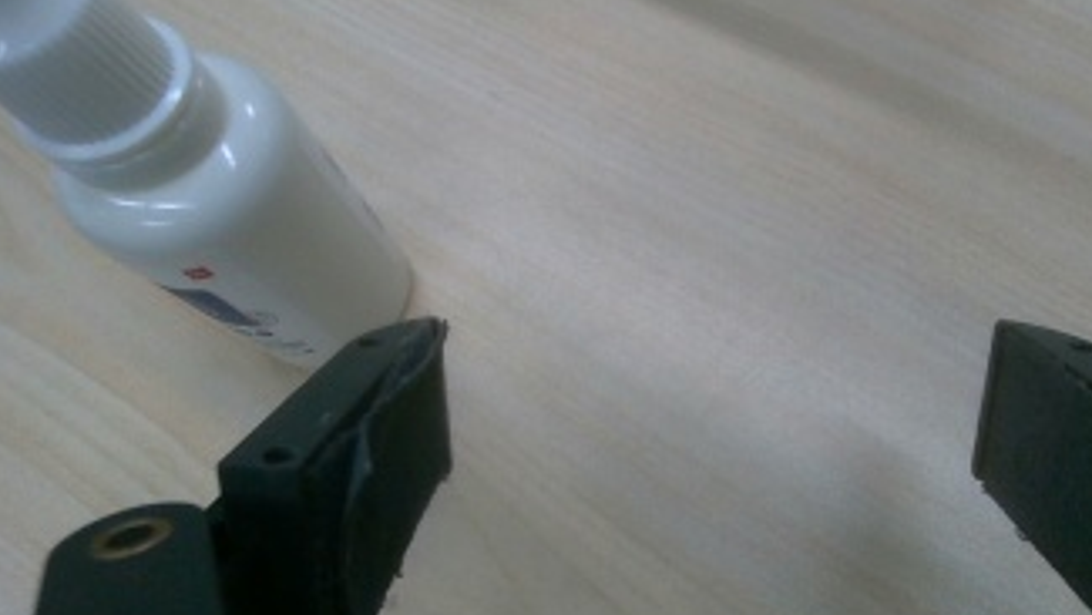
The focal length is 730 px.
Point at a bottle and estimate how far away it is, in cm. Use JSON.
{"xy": [206, 193], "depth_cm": 8.3}
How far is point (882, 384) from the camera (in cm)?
12.6
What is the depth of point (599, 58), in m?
0.154
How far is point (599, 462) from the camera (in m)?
0.124
